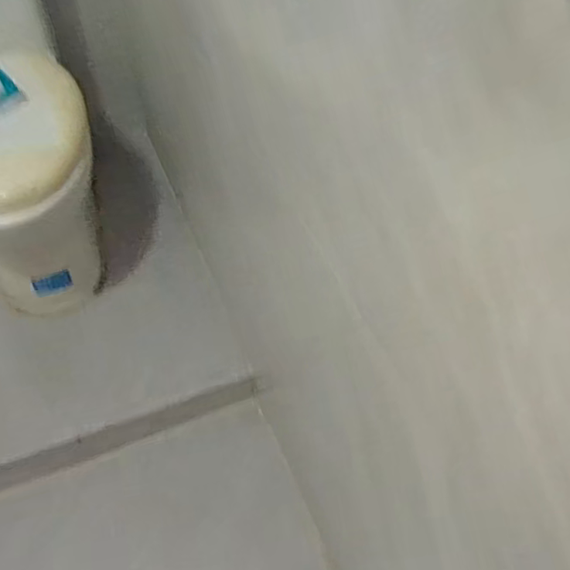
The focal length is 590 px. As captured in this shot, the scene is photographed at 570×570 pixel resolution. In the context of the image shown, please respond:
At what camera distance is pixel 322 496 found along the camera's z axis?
128.2 cm

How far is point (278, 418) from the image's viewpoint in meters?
1.352

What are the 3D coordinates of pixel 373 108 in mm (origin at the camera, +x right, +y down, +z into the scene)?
(71, -141, 476)

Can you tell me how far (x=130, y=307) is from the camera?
1435 mm

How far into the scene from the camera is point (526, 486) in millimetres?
448

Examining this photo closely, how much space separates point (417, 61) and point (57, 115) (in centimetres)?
96.0

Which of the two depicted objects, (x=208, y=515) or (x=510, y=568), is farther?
(x=208, y=515)

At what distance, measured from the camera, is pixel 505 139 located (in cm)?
35.5

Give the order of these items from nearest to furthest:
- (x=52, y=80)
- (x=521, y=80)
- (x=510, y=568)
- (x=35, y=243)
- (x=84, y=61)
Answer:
(x=521, y=80) → (x=510, y=568) → (x=52, y=80) → (x=35, y=243) → (x=84, y=61)

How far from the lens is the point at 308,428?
133.4cm

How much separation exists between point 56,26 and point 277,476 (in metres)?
1.286

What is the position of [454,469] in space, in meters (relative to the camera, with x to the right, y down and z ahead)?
(0.154, 0.168, 0.549)

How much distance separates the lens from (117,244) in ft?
5.554

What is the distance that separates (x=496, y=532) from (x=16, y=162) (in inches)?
39.49

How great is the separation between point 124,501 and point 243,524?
262mm

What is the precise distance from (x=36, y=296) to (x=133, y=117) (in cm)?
66.5

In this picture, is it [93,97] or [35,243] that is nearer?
[35,243]

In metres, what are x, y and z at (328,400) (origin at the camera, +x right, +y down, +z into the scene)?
(0.095, 0.254, 1.317)

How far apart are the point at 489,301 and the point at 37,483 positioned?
44.83 inches

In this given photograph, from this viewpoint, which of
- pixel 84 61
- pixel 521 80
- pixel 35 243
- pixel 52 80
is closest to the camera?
pixel 521 80

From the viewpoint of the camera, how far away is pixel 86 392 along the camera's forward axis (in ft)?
4.325

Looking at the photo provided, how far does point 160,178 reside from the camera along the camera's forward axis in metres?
1.824

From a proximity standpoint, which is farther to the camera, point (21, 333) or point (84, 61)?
point (84, 61)
